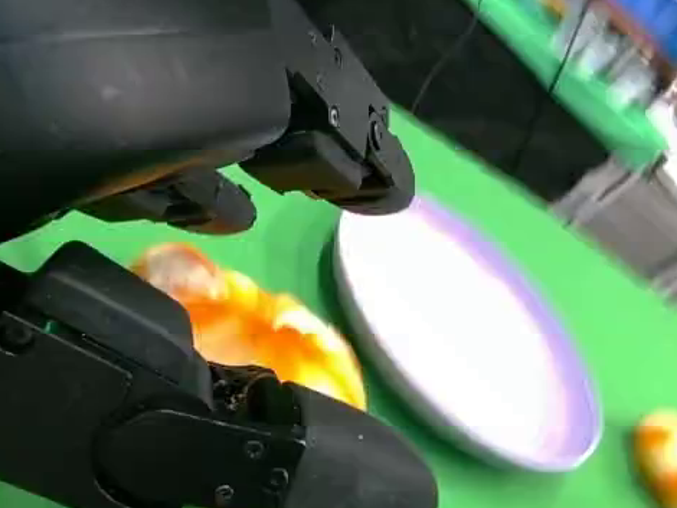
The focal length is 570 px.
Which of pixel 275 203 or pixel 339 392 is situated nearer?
pixel 339 392

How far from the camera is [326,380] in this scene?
0.640 ft

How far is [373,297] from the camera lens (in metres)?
0.32

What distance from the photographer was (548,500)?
301 mm

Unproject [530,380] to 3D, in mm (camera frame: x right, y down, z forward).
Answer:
(122, 82, 366)

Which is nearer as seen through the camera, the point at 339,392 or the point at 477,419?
the point at 339,392

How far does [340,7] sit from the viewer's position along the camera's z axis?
932 millimetres

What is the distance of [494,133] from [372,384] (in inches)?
34.25

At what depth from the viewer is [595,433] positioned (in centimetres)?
32.3

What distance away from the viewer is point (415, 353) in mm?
313

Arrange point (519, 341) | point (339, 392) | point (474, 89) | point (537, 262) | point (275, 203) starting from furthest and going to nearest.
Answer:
point (474, 89) → point (537, 262) → point (519, 341) → point (275, 203) → point (339, 392)

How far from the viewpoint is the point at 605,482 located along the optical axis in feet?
1.14

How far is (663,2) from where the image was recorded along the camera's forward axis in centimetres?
101.2

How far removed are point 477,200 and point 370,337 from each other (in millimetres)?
308

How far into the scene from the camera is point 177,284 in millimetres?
191

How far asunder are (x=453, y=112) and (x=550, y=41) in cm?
19.3

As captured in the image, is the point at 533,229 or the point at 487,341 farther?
the point at 533,229

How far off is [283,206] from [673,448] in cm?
29.1

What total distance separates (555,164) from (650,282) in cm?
47.0

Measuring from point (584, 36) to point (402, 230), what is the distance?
798mm

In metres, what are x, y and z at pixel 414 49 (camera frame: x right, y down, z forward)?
(0.123, -0.338, 0.969)

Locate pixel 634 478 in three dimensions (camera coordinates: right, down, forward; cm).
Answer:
(19.3, 14.7, 37.1)

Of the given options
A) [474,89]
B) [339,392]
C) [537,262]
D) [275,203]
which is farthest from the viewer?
[474,89]
